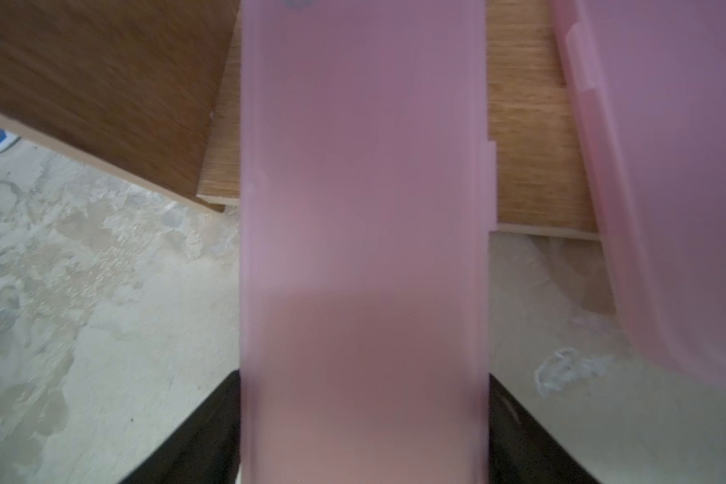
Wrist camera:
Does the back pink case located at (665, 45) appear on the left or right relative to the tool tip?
right
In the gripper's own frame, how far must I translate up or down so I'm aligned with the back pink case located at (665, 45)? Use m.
up by 0.098
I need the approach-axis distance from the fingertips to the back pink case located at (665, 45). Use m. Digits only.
0.059
